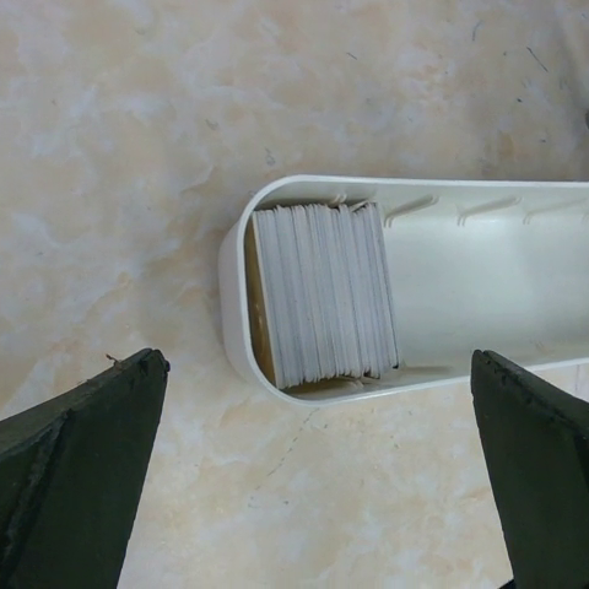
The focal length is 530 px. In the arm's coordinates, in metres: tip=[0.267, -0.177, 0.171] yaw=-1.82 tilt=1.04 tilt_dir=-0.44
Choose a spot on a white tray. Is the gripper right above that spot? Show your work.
White tray: at (555, 273)
Going straight down, the gripper lands at: (235, 366)
Error right in the picture ≈ 0.234 m
Error up in the picture ≈ 0.068 m
Picture right, in the arm's axes = (cos(yaw), sin(yaw)) = (cos(-1.82), sin(-1.82)) = (-0.247, -0.969)
Picture up, in the arm's axes = (-sin(yaw), cos(yaw)) = (0.969, -0.247)
Move = error right × picture right + error up × picture up = 0.234 × (-0.247, -0.969) + 0.068 × (0.969, -0.247) = (0.008, -0.244) m
Goal = tip + move = (0.267, -0.177) + (0.008, -0.244) = (0.275, -0.421) m
Distance to move = √(0.008² + (-0.244)²) = 0.244 m
Lined up (within 0.02 m)? 0.244 ≥ 0.02, so no
